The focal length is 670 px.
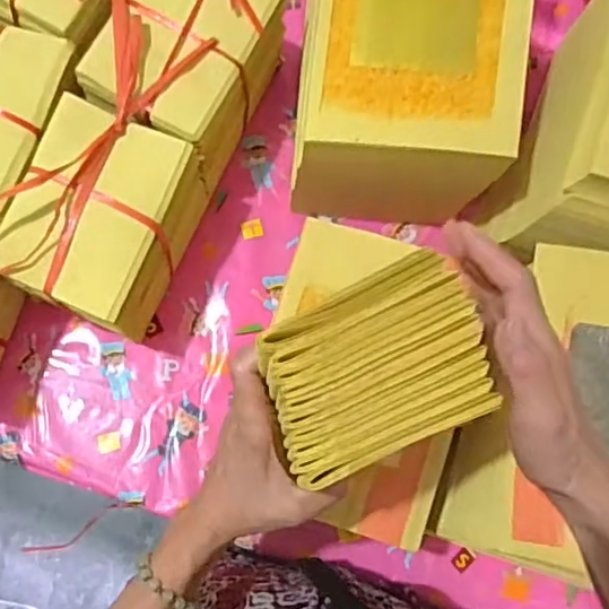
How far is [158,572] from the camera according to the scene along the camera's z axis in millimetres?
408

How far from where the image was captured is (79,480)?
2.033 ft

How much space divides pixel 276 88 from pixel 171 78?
0.539 ft

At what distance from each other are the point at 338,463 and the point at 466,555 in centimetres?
32.3

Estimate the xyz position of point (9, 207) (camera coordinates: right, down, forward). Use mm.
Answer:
(-246, -80, 536)

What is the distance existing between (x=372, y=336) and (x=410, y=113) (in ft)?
0.773

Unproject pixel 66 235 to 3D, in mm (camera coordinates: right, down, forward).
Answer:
(-198, -56, 536)

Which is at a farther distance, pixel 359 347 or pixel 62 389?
pixel 62 389

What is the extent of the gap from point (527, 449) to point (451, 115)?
0.930 ft

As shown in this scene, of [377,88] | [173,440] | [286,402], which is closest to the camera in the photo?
[286,402]

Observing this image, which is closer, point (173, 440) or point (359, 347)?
point (359, 347)

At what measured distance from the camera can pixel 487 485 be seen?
1.755 ft

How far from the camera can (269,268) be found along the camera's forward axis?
0.683 m

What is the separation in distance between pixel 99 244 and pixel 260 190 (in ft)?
0.691

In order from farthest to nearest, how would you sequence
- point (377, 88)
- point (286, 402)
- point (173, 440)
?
point (173, 440), point (377, 88), point (286, 402)

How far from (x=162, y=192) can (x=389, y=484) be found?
11.72 inches

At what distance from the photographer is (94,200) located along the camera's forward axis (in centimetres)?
54.2

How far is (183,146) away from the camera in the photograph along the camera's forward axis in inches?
22.24

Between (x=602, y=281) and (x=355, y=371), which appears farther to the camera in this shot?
(x=602, y=281)

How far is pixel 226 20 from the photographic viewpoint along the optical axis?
1.945 ft

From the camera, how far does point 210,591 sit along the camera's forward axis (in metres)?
0.508

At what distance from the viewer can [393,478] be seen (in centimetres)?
52.4

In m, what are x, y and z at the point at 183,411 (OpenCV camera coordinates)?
(-0.122, 0.107, 0.641)
